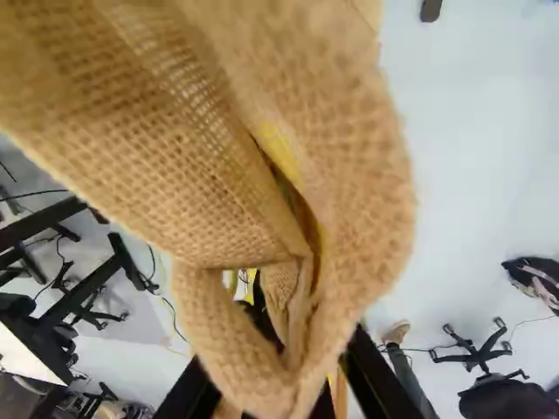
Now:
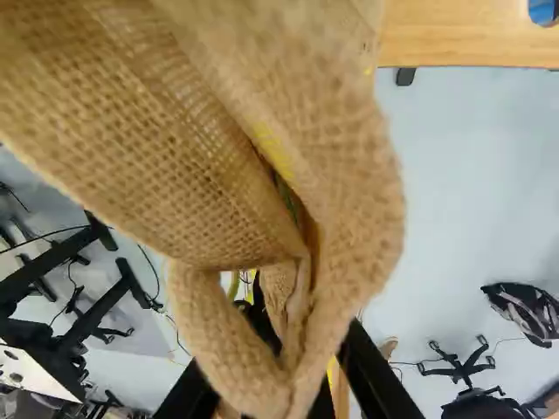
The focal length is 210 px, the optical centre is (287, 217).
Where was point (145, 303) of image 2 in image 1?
[140, 284]
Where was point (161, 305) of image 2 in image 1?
[156, 287]
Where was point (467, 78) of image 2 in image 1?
[496, 17]
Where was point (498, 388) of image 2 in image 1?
[520, 372]
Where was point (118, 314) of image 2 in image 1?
[111, 297]
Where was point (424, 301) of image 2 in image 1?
[439, 280]
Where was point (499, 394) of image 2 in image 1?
[522, 377]
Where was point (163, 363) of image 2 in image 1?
[159, 351]
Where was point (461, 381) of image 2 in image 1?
[477, 367]
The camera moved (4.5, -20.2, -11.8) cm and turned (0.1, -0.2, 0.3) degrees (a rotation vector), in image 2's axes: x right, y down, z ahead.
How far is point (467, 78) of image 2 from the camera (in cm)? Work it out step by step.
In image 1: (496, 17)
Lens distortion: too large to triangulate
Estimated depth ~ 92.3 cm
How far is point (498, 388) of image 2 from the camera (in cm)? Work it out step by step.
In image 1: (520, 372)
Lens distortion: too large to triangulate
Estimated depth ~ 138.5 cm
